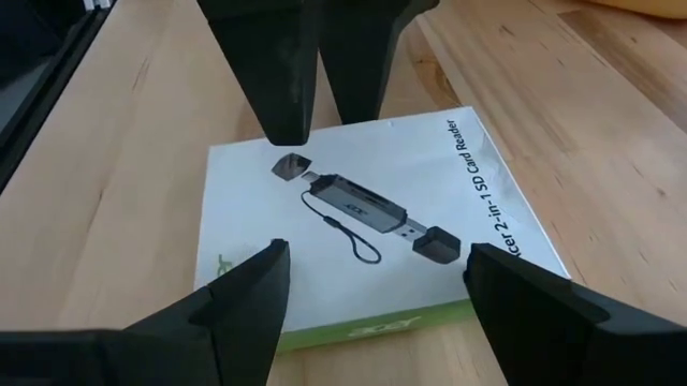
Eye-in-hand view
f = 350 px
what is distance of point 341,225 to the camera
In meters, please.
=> Maybe 0.119 meters.
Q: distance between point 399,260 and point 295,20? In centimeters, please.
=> That's roughly 7.4 centimeters.
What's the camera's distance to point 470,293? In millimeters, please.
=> 102 millimeters.
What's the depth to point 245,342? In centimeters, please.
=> Somewhere near 7.1 centimeters.
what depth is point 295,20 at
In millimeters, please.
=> Somewhere near 86 millimeters.
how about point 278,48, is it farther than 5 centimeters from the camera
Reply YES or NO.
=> YES
